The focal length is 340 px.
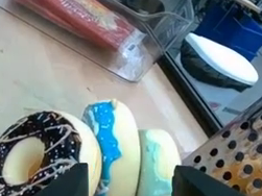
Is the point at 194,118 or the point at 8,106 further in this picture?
the point at 194,118

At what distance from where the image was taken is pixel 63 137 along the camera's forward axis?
0.626 ft

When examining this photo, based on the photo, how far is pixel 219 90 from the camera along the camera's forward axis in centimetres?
175.9

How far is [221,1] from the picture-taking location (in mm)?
2929

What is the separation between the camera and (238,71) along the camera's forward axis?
1.705m

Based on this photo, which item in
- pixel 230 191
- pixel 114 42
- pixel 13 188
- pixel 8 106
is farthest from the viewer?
pixel 114 42

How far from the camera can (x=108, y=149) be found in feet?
0.679

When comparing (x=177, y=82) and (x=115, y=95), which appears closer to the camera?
(x=115, y=95)

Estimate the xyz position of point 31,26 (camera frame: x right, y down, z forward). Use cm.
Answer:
(-12.6, -9.0, 42.1)

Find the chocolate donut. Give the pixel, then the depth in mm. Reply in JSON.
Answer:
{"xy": [25, 168], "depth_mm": 195}

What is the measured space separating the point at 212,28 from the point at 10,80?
2881 mm

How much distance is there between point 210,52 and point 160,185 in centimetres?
156.2

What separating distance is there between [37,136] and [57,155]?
0.088 feet

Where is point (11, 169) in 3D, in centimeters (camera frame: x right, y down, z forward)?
(-7.2, 4.3, 19.6)

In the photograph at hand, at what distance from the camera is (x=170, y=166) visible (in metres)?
0.218

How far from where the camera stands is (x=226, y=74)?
1653 mm

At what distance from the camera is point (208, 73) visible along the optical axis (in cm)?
164.7

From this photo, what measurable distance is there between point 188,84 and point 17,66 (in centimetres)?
26.0
